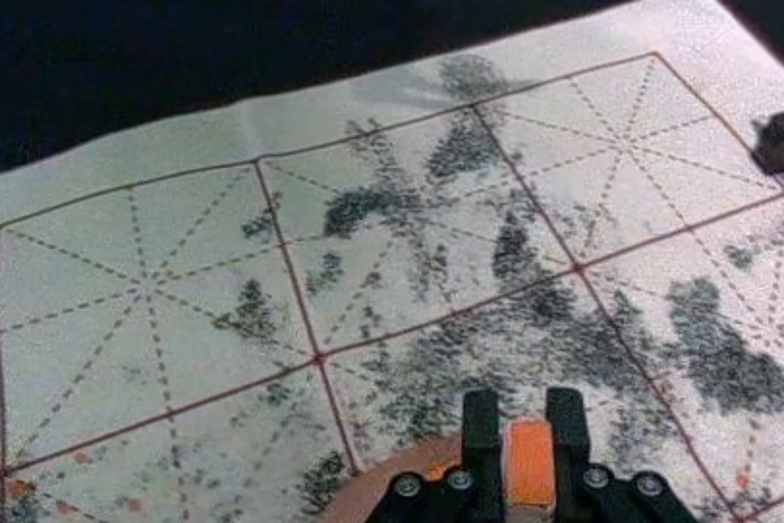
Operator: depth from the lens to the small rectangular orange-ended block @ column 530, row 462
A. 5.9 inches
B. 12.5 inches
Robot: A.
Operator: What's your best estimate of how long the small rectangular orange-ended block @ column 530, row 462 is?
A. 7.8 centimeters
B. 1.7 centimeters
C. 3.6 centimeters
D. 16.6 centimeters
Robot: B.
